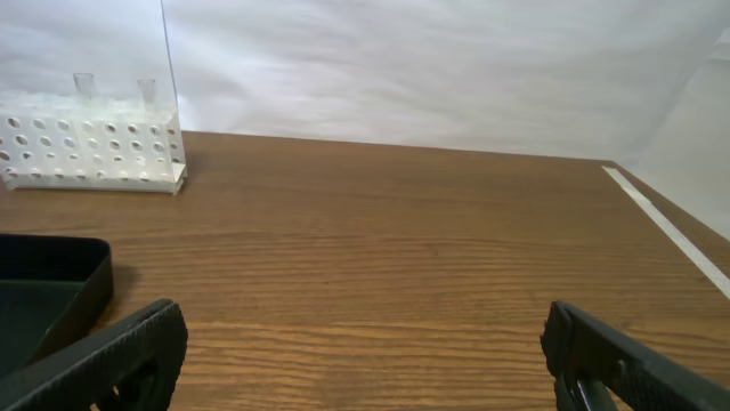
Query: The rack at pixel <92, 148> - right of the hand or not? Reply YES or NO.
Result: NO
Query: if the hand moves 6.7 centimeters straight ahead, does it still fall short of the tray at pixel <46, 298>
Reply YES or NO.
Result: YES
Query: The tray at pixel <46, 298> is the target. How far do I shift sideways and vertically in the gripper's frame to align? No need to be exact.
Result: Left: 26 centimeters, down: 13 centimeters
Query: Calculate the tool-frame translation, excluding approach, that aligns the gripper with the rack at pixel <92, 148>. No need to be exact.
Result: Left: 30 centimeters, down: 6 centimeters
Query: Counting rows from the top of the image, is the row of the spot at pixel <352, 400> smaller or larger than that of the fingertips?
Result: Larger
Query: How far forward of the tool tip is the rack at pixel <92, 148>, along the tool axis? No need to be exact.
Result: Roughly 31 centimeters
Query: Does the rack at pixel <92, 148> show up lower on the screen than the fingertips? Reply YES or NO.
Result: NO
